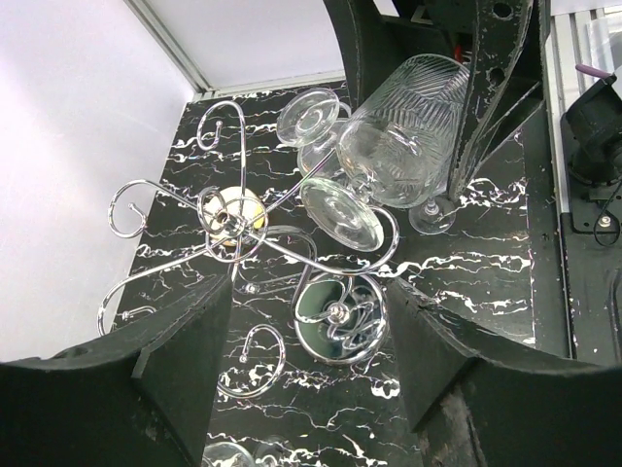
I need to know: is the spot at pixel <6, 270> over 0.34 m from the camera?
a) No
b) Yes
b) Yes
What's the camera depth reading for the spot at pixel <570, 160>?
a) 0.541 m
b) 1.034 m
a) 0.541 m
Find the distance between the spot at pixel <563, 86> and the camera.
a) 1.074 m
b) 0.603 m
b) 0.603 m
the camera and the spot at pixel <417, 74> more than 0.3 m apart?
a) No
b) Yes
a) No
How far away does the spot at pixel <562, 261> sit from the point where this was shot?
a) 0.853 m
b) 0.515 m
b) 0.515 m
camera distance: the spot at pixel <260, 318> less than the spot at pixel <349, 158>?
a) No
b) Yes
a) No
